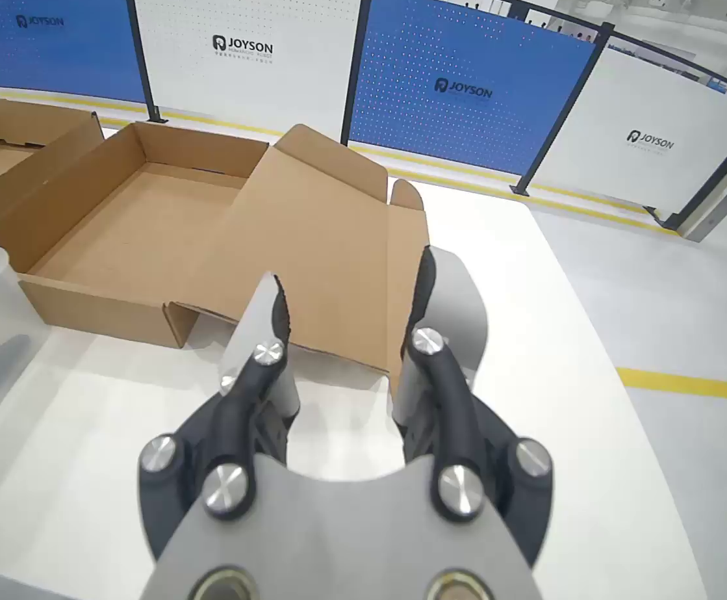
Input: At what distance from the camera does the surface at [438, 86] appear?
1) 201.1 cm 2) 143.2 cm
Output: 1
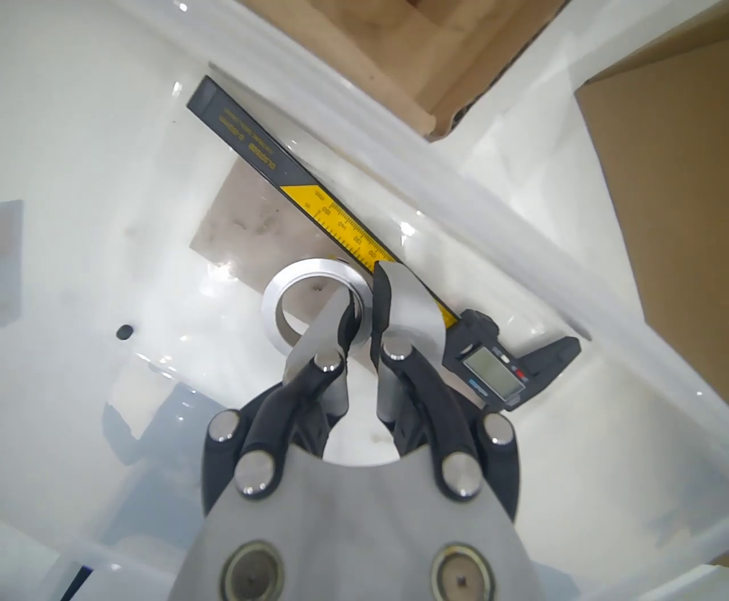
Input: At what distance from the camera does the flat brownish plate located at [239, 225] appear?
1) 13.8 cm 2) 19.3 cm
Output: 1
